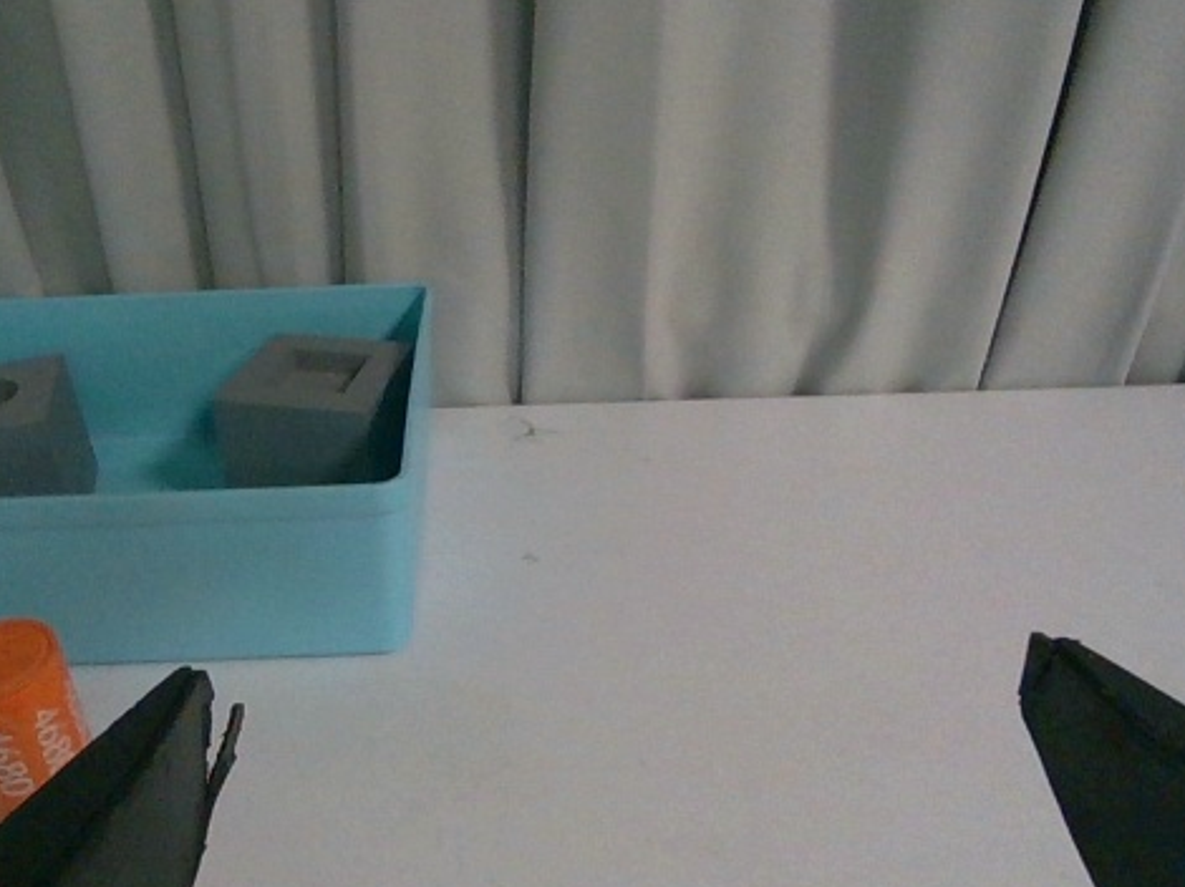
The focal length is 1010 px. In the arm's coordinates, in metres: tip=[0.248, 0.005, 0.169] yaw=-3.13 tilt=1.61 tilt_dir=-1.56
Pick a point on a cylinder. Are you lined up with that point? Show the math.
Cylinder: pixel (8, 716)
Where the gripper would land if lowered straight down: below the image
Offset right in the image ≈ -0.190 m
Offset up in the image ≈ 0.195 m
Image right, in the arm's axes = (cos(yaw), sin(yaw)) = (cos(-3.13), sin(-3.13)) = (-1.000, -0.012)
Image up, in the arm's axes = (-sin(yaw), cos(yaw)) = (0.012, -1.000)
Move = offset right · image right + offset up · image up = -0.190 · (-1.000, -0.012) + 0.195 · (0.012, -1.000) = (0.192, -0.193) m
Target = tip + move = (0.248, 0.005) + (0.192, -0.193) = (0.440, -0.188) m
Length of the move = √(0.192² + (-0.193)²) = 0.272 m
Lined up (within 0.02 m)? 0.272 ≥ 0.02, so no
